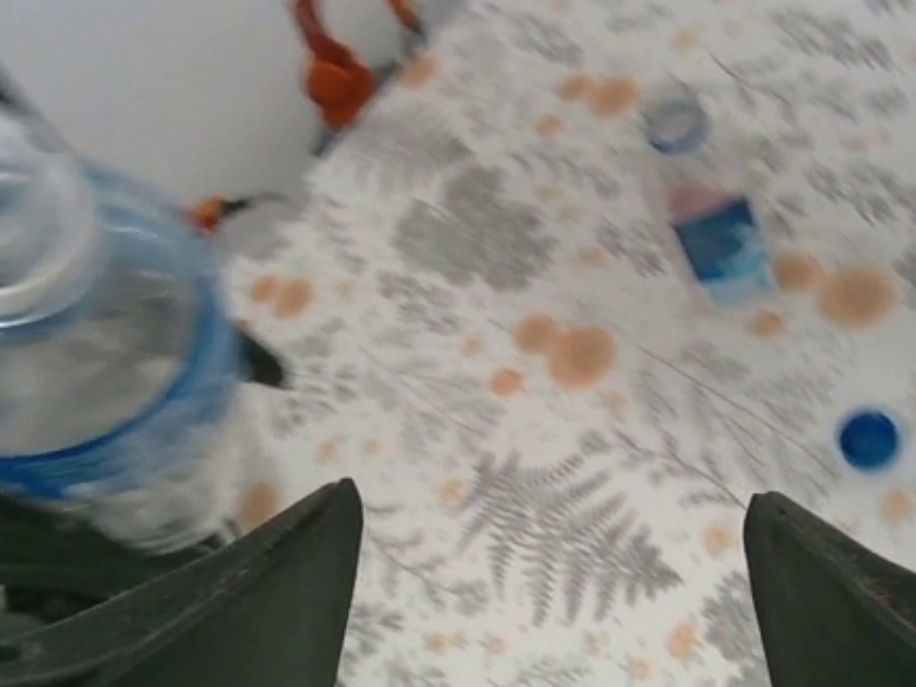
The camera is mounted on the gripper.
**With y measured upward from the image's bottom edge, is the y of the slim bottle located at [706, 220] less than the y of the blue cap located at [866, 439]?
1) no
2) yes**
1

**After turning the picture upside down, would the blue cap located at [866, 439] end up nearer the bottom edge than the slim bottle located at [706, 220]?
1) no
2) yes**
1

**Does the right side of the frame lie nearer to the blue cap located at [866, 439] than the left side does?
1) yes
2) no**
1

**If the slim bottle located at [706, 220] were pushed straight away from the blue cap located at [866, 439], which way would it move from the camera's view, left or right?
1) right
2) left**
2

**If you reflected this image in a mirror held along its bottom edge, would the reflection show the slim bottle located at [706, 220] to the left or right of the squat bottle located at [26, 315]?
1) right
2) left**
1

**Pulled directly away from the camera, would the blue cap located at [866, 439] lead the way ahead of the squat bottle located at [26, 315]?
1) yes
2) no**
1

